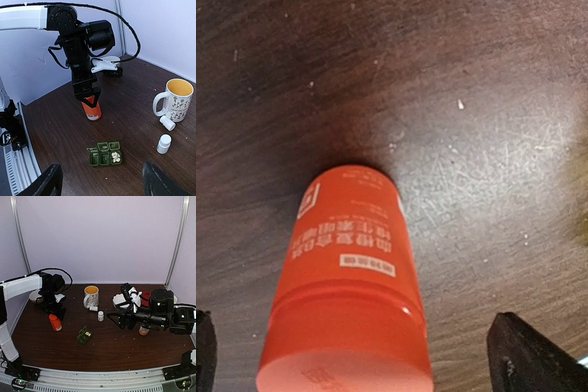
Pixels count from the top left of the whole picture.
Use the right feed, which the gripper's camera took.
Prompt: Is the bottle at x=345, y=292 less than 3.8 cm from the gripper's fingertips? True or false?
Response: True.

